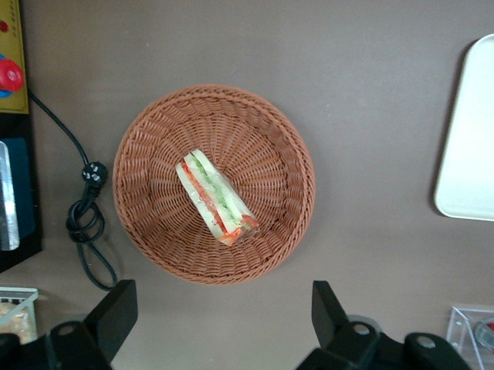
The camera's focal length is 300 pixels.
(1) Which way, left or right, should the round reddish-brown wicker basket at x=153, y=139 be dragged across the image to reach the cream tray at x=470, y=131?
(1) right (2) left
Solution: (1)
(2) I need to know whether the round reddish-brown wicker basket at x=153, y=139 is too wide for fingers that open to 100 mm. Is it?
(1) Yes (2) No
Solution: (1)
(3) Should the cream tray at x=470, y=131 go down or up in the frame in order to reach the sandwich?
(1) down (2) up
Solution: (1)
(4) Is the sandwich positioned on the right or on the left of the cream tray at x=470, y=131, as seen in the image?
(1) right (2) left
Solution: (2)
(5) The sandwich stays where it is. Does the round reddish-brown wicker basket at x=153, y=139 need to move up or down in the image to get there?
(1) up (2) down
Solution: (2)
